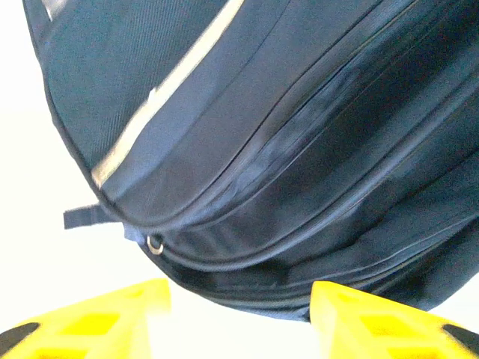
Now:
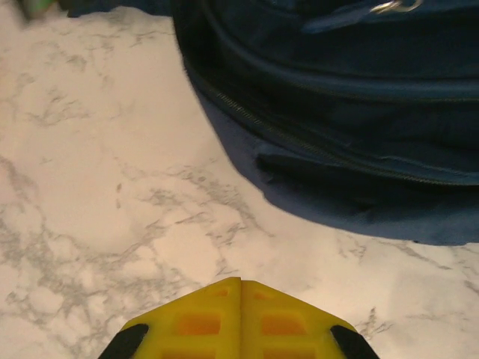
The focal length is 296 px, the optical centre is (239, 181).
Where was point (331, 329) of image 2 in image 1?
on the gripper
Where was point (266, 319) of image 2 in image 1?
on the gripper
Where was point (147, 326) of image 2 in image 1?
on the gripper
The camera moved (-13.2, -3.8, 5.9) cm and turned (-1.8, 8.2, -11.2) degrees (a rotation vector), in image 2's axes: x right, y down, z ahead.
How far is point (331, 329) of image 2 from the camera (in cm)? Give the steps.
Same point in image 1: it moves with the camera, so can't triangulate
Depth ≈ 6.2 cm
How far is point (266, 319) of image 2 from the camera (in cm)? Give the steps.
Same point in image 1: it moves with the camera, so can't triangulate
Depth ≈ 7.0 cm
